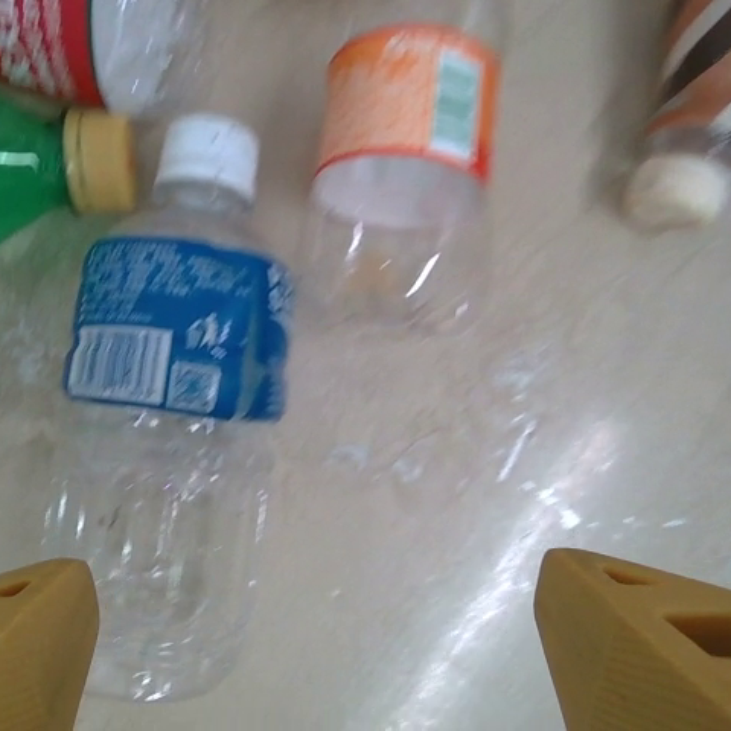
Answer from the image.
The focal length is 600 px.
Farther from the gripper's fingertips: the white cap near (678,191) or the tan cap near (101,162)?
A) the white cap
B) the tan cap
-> A)
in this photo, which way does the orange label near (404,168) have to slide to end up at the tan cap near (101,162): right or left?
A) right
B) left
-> B)
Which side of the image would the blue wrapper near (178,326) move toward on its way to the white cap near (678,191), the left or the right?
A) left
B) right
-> B)
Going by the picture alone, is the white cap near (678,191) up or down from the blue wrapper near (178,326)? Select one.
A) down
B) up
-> B)
